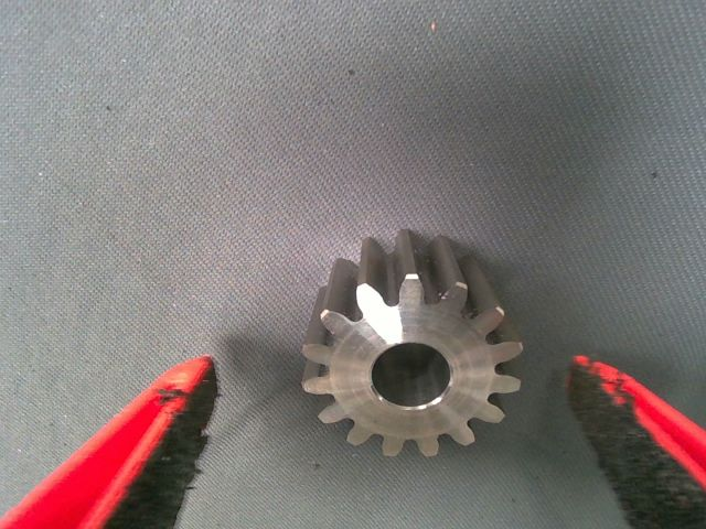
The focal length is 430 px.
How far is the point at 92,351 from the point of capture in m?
0.11

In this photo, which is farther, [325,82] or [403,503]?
[403,503]

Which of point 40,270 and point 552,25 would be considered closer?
point 552,25

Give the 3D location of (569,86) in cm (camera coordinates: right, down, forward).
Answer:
(4.2, -3.5, 8.5)

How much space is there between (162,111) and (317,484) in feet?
0.37

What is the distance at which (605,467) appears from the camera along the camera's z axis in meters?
0.08

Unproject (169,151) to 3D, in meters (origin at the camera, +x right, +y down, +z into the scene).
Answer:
(-0.042, -0.023, 0.092)

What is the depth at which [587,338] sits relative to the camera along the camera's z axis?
10.6cm

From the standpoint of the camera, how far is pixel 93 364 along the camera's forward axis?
0.377 ft

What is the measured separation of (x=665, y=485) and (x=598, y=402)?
20 mm

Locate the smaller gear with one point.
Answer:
[408, 347]

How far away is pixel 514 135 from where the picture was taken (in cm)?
8.8

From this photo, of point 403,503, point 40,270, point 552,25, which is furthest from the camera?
point 403,503

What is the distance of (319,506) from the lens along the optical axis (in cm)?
13.4

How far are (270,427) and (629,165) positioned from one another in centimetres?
11.3

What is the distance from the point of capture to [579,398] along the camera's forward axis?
93 mm

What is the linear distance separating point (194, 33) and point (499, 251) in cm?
8.0

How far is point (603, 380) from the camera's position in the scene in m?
0.09
